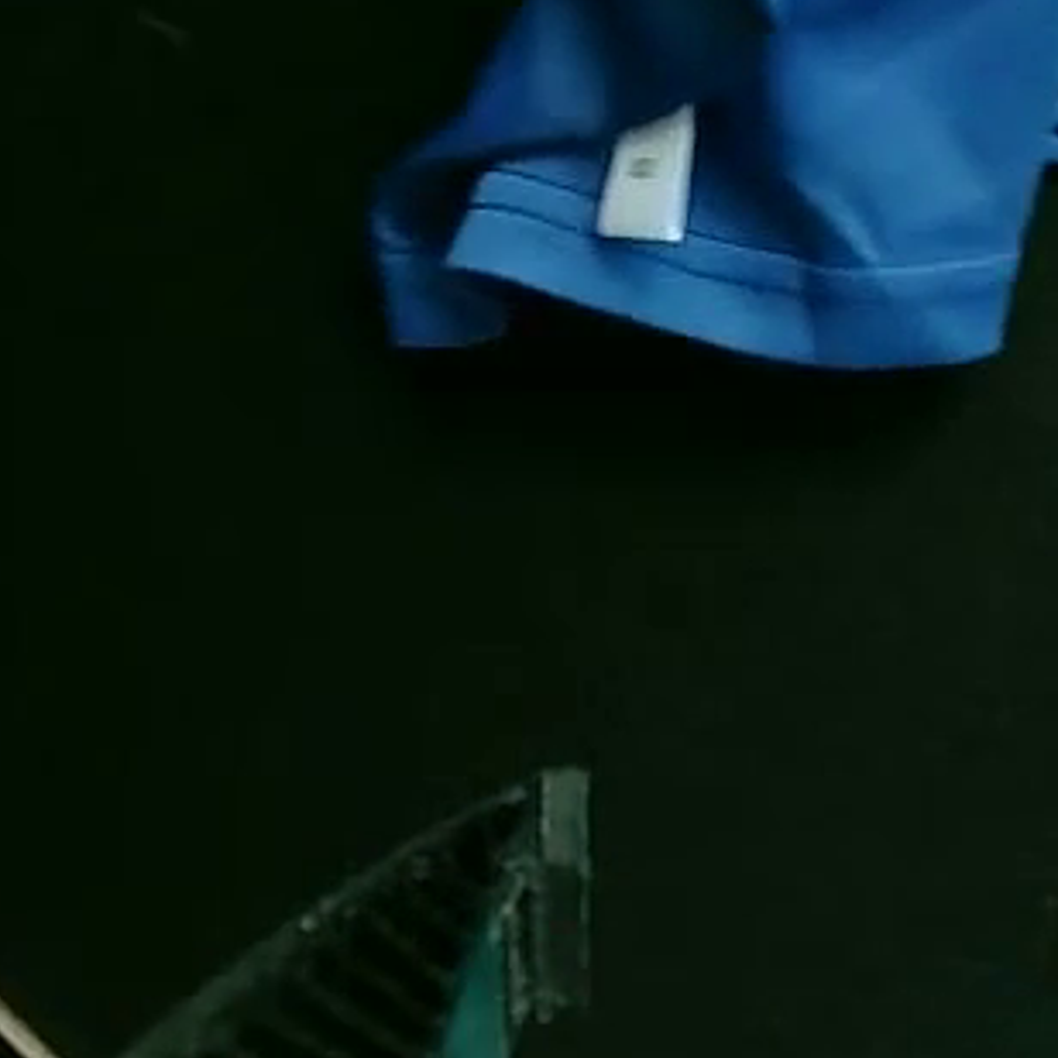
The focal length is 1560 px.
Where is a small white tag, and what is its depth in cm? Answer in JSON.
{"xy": [647, 180], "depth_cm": 23.2}
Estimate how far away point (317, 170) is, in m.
0.269
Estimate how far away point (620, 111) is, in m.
0.230
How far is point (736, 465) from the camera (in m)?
0.262
